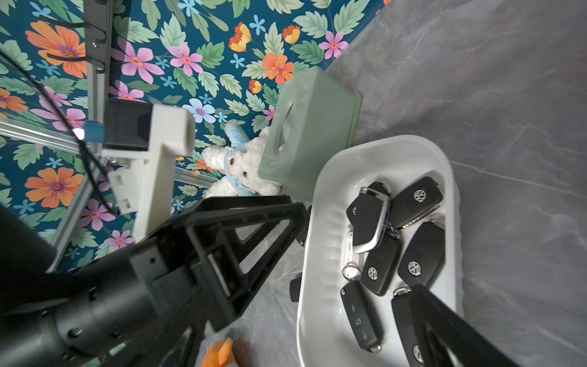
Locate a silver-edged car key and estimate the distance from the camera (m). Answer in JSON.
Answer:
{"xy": [370, 223], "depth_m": 0.245}

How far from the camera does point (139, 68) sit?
1.507ft

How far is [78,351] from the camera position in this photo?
0.347 ft

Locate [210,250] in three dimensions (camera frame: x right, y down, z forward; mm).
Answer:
(-53, 38, 119)

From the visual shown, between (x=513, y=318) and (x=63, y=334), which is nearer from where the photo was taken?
(x=63, y=334)

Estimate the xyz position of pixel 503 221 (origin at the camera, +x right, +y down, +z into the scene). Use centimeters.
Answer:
(17.6, 3.5, 17.8)

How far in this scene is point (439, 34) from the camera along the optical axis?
0.270 meters

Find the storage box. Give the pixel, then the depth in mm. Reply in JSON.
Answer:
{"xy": [313, 241], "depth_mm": 264}

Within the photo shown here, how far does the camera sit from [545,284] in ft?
0.500

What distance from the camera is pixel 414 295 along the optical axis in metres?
0.090

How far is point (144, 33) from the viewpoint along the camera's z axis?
402 mm

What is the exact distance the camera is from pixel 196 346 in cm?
8.6

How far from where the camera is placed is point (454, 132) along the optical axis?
0.741 ft

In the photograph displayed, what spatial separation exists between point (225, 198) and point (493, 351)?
0.158 metres

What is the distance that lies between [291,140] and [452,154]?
0.635 ft

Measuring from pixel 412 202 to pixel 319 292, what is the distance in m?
0.151

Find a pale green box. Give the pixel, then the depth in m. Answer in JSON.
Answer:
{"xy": [311, 127], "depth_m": 0.307}

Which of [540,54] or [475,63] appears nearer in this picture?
[540,54]

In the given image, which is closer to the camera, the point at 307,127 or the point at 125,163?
the point at 125,163

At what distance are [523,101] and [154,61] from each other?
0.610m
